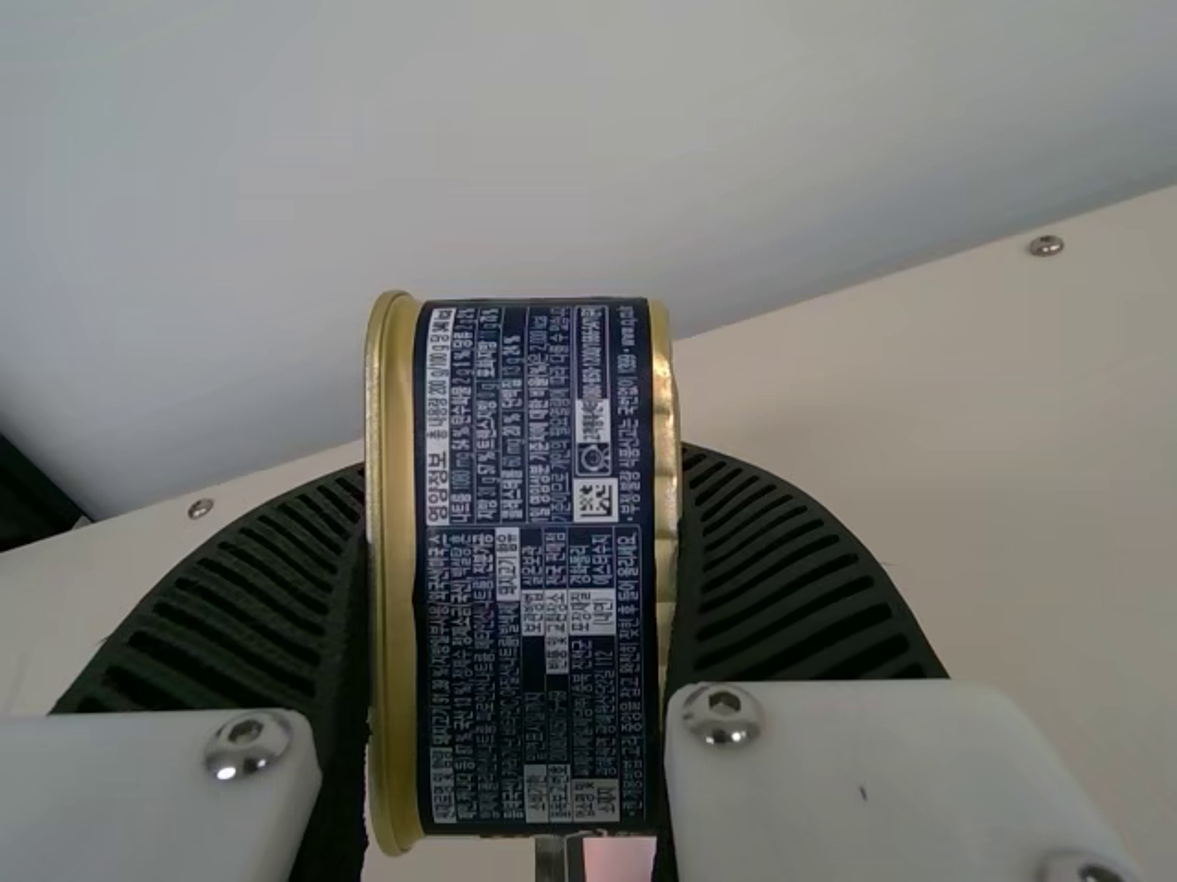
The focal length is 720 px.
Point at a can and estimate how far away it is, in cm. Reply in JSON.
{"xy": [525, 504], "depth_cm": 10.2}
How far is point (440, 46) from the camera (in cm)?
31.3
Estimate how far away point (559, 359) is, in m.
0.104
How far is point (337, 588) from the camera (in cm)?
9.2
